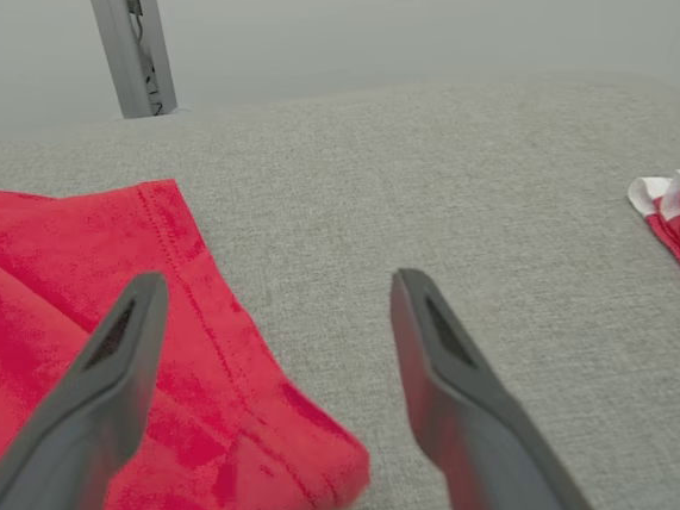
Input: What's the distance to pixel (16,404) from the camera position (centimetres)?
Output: Approximately 18.1 cm
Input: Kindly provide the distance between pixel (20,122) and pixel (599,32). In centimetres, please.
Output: Approximately 67.6 cm
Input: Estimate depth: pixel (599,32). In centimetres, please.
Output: Approximately 70.2 cm
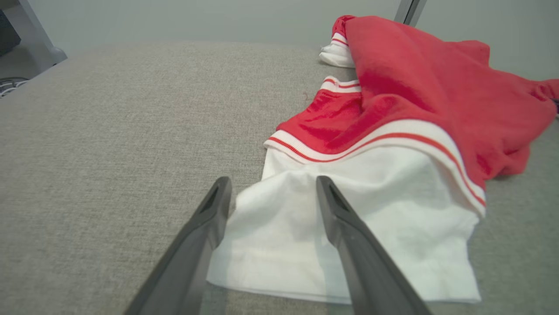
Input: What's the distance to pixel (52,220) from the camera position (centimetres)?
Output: Approximately 11.4 cm
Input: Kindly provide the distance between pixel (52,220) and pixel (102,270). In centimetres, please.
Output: Approximately 5.0 cm
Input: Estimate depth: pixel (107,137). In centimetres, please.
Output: Approximately 15.8 cm
